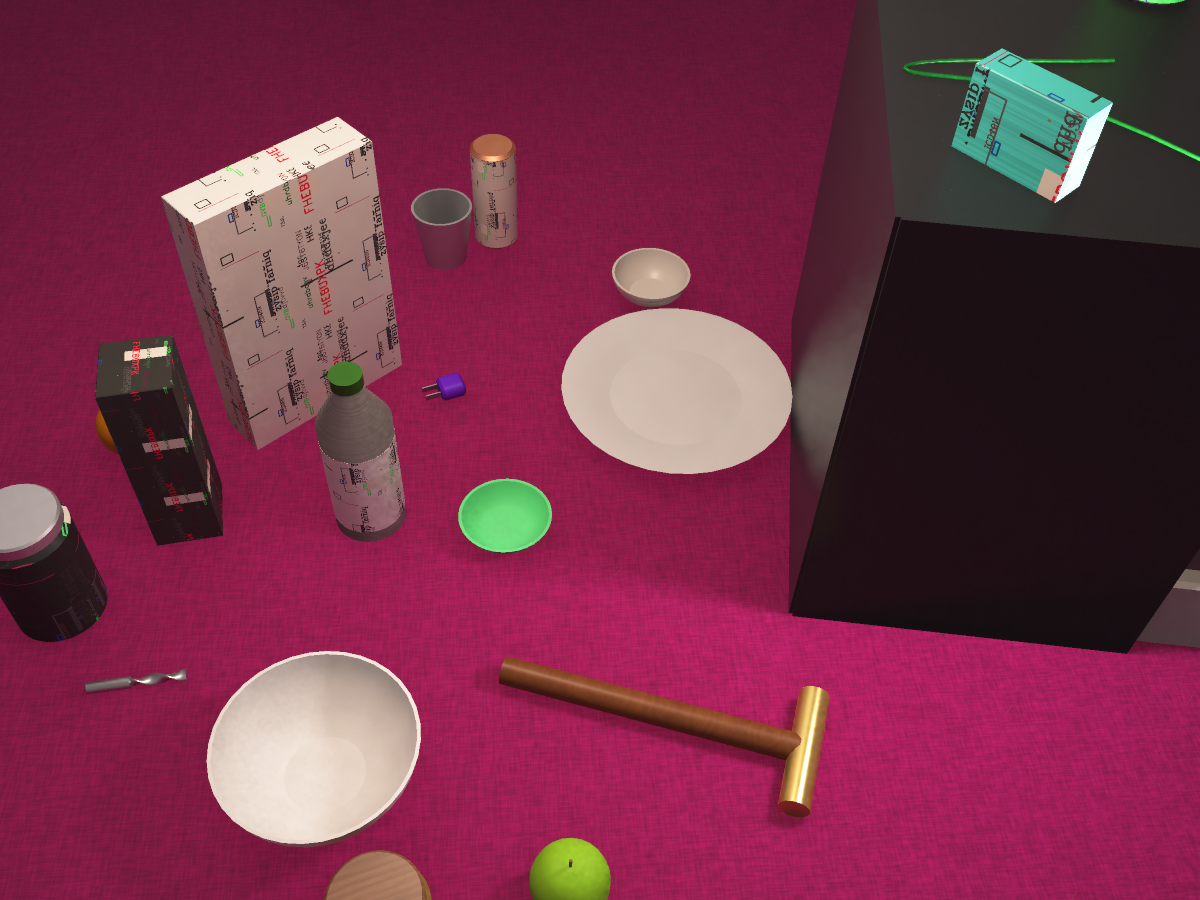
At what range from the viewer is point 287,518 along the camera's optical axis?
1.163 meters

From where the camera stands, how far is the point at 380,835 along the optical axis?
0.953 metres

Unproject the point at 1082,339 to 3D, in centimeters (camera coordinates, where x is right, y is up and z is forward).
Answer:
(33.4, 7.6, 81.6)

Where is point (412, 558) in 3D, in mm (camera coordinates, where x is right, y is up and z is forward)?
(-181, -105, 1136)

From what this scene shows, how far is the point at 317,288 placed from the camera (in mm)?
1148

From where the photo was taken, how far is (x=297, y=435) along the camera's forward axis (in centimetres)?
123.5

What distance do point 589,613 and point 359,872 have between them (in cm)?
34.8

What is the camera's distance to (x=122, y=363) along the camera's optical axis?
1.008 m

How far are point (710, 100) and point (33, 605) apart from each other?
1.121m

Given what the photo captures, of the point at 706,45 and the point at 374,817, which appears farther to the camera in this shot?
the point at 706,45

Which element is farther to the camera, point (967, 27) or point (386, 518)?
point (386, 518)

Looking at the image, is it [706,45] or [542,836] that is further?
[706,45]

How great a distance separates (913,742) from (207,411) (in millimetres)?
785

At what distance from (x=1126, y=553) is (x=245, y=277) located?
2.642 ft

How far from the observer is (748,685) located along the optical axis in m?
1.055

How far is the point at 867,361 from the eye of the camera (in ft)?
2.802

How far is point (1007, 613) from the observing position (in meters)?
1.063
